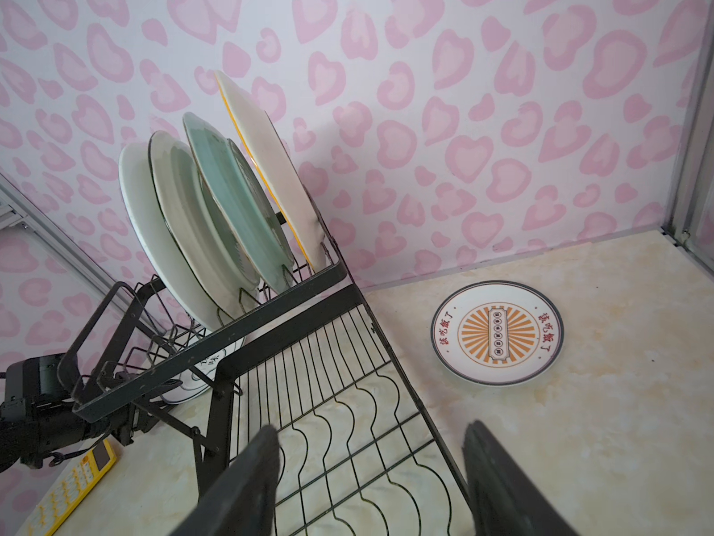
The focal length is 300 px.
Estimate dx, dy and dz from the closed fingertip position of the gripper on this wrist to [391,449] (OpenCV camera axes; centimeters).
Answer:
(4.0, 15.7, 26.9)

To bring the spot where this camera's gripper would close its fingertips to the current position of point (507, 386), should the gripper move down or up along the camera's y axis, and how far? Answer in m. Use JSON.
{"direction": "down", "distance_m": 0.092}

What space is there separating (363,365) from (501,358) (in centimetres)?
20.3

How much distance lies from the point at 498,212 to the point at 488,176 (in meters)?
0.068

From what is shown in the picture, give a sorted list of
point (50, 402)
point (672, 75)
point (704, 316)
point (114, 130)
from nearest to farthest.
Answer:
point (704, 316) < point (672, 75) < point (50, 402) < point (114, 130)

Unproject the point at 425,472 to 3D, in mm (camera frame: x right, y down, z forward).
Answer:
(78, 215, 331)

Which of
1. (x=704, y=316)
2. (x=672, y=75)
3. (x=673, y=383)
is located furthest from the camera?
(x=672, y=75)

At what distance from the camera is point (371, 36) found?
1.355 feet

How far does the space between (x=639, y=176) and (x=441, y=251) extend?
0.324 metres

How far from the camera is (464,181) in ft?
1.650

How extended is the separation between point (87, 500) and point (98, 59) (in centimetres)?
68.1

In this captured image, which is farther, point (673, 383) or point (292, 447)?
point (292, 447)

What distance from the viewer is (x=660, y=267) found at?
16.18 inches

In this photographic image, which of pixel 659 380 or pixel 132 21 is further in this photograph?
pixel 132 21

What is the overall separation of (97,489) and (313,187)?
0.619m

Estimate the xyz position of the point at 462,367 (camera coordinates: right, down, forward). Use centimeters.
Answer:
(15.1, 13.3, 42.0)

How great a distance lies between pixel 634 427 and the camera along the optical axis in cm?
29.8

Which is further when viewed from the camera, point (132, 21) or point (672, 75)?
point (132, 21)

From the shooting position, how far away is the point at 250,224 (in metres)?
0.256

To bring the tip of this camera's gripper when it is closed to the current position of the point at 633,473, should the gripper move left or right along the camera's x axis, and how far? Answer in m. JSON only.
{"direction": "right", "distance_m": 0.263}

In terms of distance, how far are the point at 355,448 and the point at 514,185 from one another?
45.0 centimetres

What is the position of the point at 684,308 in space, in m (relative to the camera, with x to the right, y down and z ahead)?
(0.415, 0.048, 0.360)

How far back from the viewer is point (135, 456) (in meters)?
0.551

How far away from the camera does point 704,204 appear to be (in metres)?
0.426

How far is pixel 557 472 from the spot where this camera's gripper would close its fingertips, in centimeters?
32.4

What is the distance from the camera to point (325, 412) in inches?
17.29

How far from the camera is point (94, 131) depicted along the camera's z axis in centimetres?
56.7
